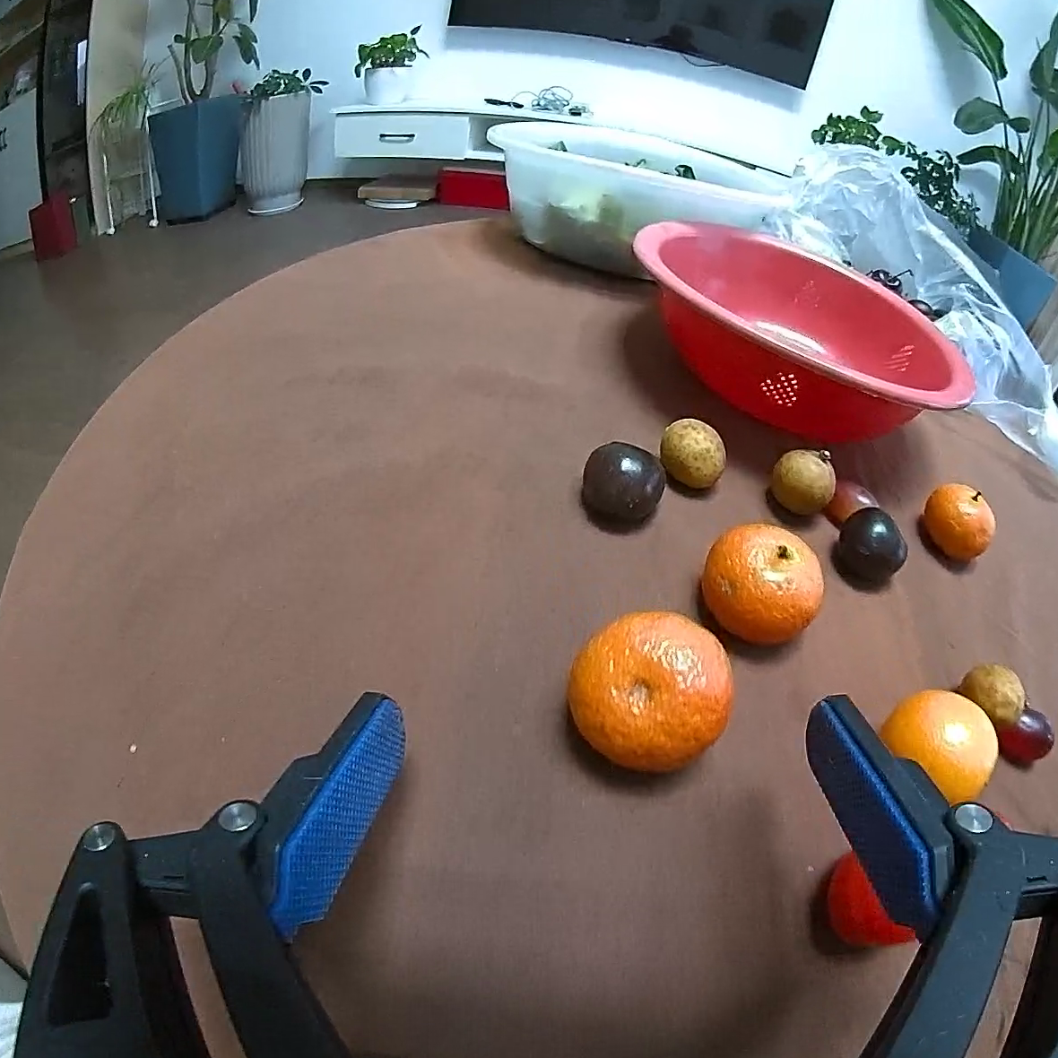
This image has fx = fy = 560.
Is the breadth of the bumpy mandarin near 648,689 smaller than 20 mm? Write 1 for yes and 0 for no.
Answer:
0
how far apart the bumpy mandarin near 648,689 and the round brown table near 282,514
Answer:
Roughly 13.8 cm.
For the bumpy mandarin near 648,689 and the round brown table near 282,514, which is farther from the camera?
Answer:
The round brown table.
